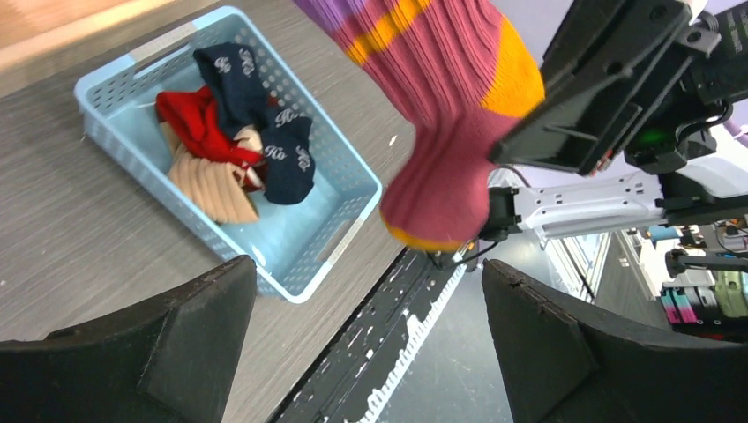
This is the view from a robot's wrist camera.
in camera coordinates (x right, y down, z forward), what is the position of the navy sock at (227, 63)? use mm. (-153, -157, 396)
